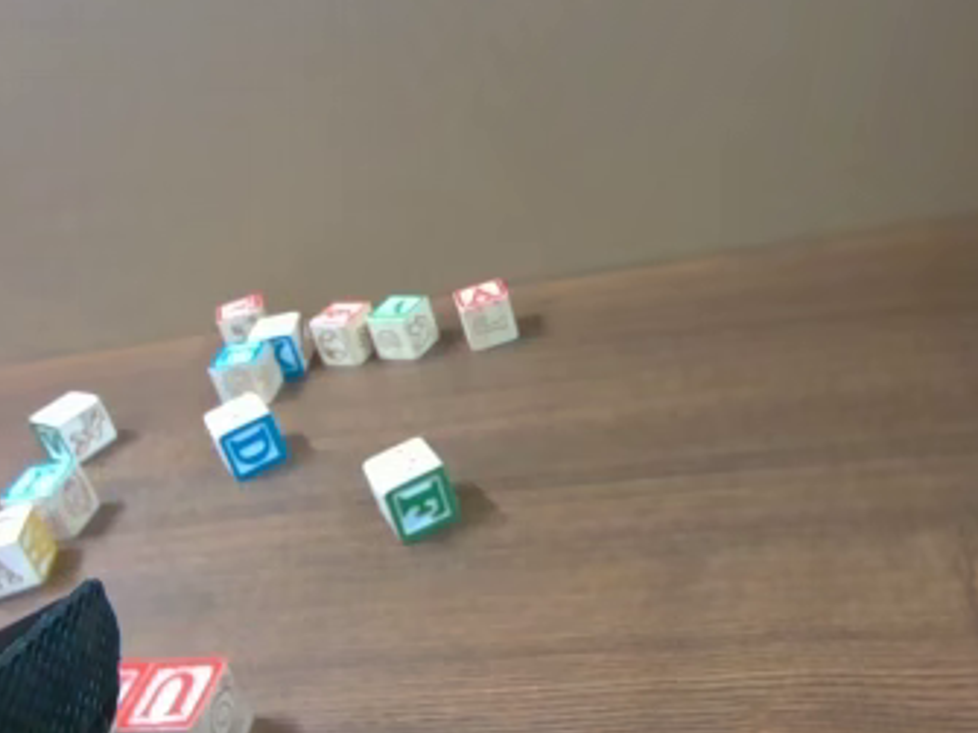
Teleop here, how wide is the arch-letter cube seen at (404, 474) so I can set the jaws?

~3.0 cm

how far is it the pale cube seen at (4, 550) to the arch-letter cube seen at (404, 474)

~19.5 cm

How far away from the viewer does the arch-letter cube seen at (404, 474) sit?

~41.6 cm

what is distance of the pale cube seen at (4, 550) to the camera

~43.7 cm

